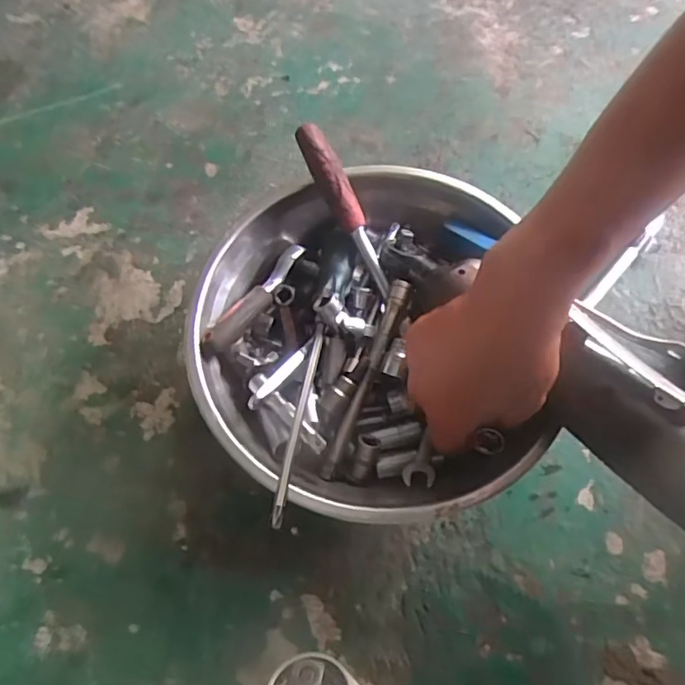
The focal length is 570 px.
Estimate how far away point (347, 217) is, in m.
0.43
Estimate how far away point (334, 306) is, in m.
0.39
